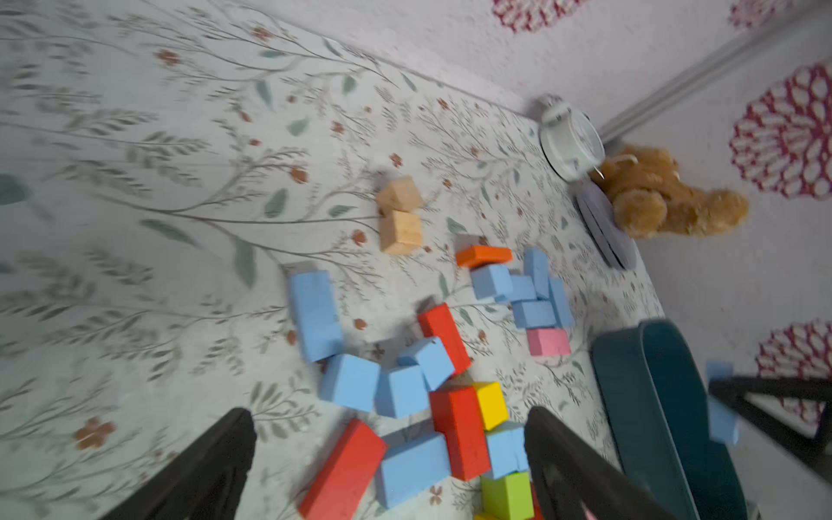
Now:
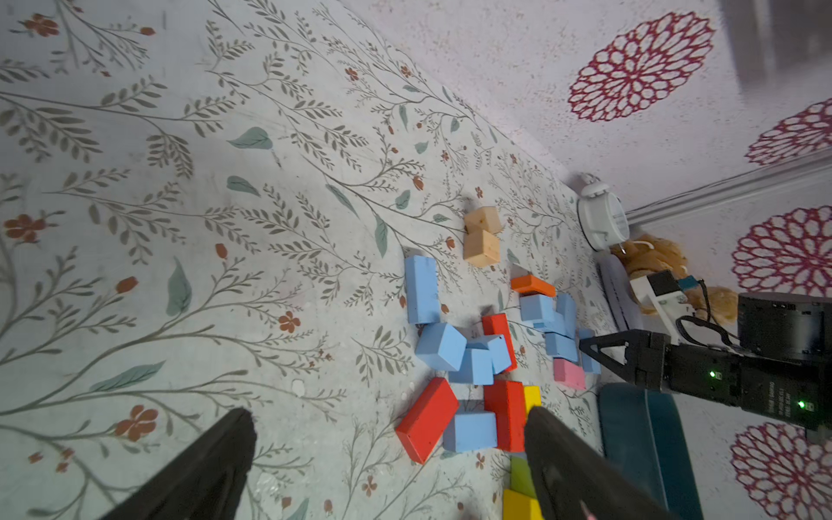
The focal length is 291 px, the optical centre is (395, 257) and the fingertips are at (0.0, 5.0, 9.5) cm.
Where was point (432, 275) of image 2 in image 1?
[327, 293]
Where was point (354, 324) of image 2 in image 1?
[212, 396]
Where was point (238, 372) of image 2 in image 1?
out of view
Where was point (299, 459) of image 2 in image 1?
out of view
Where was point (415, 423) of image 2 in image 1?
[320, 494]
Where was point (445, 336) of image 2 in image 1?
[343, 374]
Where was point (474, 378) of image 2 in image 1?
[397, 409]
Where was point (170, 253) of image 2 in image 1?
out of view
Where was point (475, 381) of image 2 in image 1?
[398, 413]
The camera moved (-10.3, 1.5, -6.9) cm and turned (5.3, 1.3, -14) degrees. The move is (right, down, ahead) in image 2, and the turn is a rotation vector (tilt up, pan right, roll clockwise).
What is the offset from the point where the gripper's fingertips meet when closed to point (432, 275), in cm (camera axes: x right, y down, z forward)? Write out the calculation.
Match in image 1: (327, 293)
Lens distortion: small
With the camera's turn undone = (327, 293) rotated by (-5.3, -1.3, 14) degrees = (309, 302)
Disparity in x = 309 - 432 = -123 px
Pixels from centre = 309 - 395 = -86 px
Depth = (focal length * move right - pixels from centre * move ahead) / disparity = (291 * (-10.3) - (-86) * (-6.9)) / (-123) = (-2997.3 - 593.4) / (-123) = -3590.7 / (-123) = 29.2 cm
Right of the camera = (x - centre x) * depth / focal length = (432 - 395) * 29.2 / 291 = 3.7 cm
Down from the camera = (y - centre y) * depth / focal length = (275 - 257) * 29.2 / 291 = 1.8 cm
From the fingertips = (right, down, depth) - fingertips = (3.7, 1.8, 29.2) - (0.0, 5.0, 9.5) = (3.7, -3.2, 19.7) cm
Would the fingertips close on that exact spot? no
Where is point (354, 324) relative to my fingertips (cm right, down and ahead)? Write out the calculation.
Match in image 1: (212, 396)
Lens distortion: small
With the camera's turn undone = (212, 396) rotated by (-5.3, -1.3, 14) degrees = (161, 380)
Disparity in x = 161 - 354 = -193 px
Pixels from centre = 161 - 395 = -234 px
Depth = (focal length * move right - pixels from centre * move ahead) / disparity = (291 * (-10.3) - (-234) * (-6.9)) / (-193) = (-2997.3 - 1614.6) / (-193) = -4611.9 / (-193) = 23.9 cm
Right of the camera: about -3.4 cm
Down from the camera: about 5.2 cm
From the fingertips = (right, down, depth) - fingertips = (-3.4, 5.2, 23.9) - (0.0, 5.0, 9.5) = (-3.4, 0.2, 14.4) cm
Would the fingertips close on that exact spot? no
